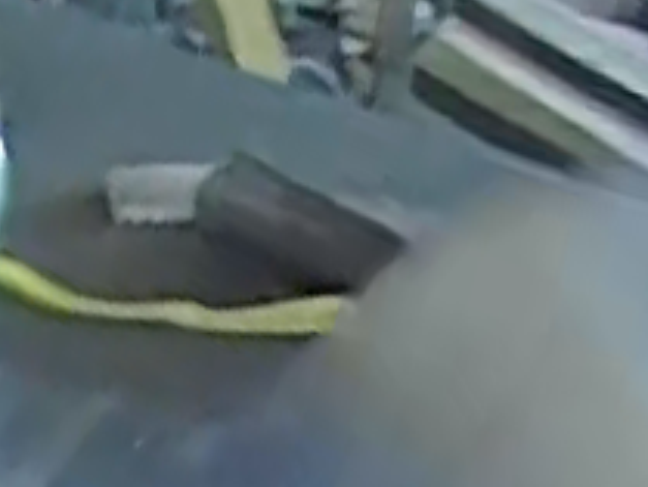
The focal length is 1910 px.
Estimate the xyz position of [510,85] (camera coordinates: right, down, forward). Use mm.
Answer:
(255, -218, 2651)

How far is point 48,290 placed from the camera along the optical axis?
644 mm

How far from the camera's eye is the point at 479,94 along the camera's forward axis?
2.632m

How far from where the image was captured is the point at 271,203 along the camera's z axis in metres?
0.671

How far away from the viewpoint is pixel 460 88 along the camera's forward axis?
8.522 feet

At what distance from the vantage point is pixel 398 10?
2547 mm

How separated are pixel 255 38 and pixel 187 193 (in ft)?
3.128

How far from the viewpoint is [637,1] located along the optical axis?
2.874 meters

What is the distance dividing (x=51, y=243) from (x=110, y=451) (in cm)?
17.8

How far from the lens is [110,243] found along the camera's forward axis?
27.62 inches

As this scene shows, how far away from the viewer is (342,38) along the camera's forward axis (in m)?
2.514

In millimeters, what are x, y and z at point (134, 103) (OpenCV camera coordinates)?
(-89, -65, 890)

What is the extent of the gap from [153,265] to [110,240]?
0.066 feet

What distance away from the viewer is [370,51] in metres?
2.546

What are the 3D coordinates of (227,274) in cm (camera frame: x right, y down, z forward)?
(-3.4, 1.1, 68.1)

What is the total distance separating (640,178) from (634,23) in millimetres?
489

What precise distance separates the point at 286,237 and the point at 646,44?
2.185 meters
